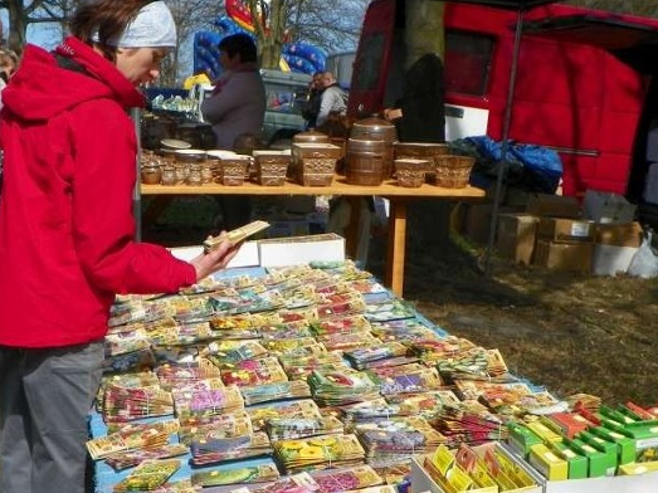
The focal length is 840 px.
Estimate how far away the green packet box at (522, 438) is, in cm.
219.7
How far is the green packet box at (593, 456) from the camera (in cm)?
206.4
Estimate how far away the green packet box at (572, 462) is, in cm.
202.3
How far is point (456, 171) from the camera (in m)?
5.06
